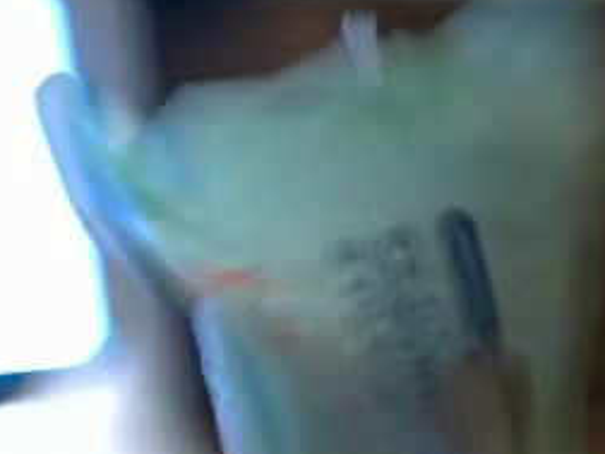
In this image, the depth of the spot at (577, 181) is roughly 22 centimetres.
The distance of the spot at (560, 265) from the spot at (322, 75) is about 9 centimetres.
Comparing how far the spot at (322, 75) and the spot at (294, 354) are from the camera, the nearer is the spot at (294, 354).
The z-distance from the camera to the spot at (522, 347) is 20 centimetres.
